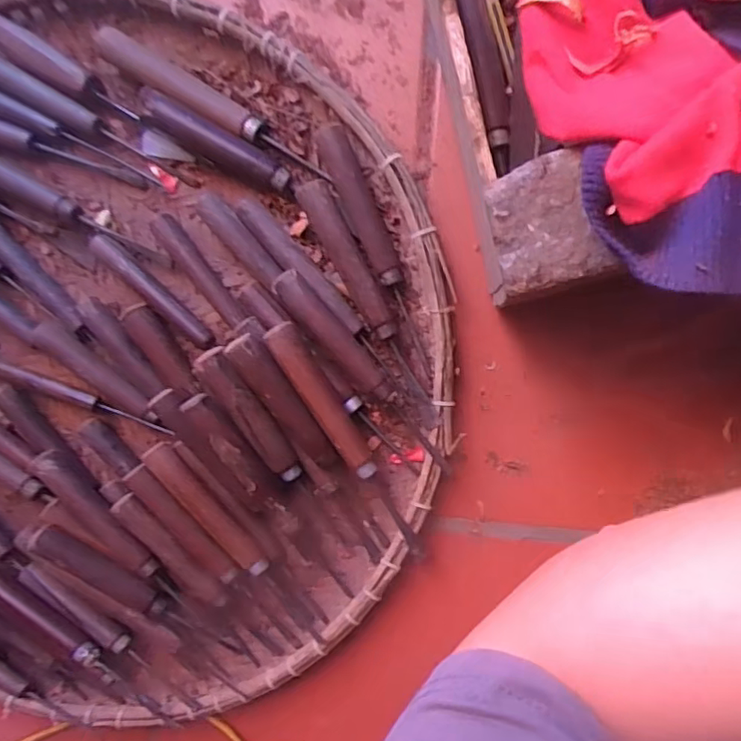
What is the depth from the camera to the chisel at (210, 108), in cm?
39.9
